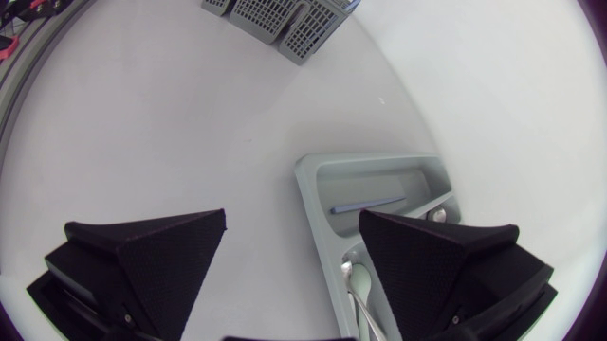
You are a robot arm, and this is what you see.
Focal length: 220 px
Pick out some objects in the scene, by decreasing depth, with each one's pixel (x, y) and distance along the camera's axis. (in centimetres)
1. metal spoon: [438, 214], 34.0 cm
2. gray cutlery basket: [301, 26], 28.2 cm
3. gray cutlery tray: [325, 182], 23.6 cm
4. light green spoon: [360, 278], 19.2 cm
5. metal spoon: [346, 267], 18.9 cm

